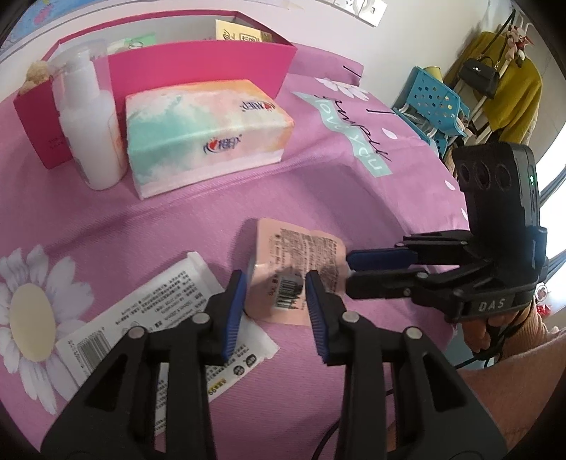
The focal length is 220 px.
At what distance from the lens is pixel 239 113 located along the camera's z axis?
13.9 centimetres

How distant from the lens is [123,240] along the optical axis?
0.123 meters

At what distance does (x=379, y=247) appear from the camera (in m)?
0.183

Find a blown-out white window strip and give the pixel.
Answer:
[551, 198]

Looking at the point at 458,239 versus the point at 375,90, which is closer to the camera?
the point at 458,239

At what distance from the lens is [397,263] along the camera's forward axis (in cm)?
14.8

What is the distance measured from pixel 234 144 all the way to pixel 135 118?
0.241 feet

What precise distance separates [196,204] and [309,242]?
8.6 cm

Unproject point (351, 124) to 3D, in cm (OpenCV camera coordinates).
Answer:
(11.6, -14.9, 29.2)

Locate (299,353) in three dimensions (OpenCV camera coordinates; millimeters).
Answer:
(16, 83, 120)

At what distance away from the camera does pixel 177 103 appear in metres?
0.126

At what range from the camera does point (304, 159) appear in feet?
0.693

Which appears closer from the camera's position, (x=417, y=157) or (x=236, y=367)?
(x=236, y=367)

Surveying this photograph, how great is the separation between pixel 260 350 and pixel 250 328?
15 mm

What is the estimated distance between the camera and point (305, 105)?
0.274 metres

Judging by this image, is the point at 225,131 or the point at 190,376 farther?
the point at 225,131

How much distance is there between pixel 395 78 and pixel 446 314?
0.801m

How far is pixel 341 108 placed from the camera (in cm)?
30.7
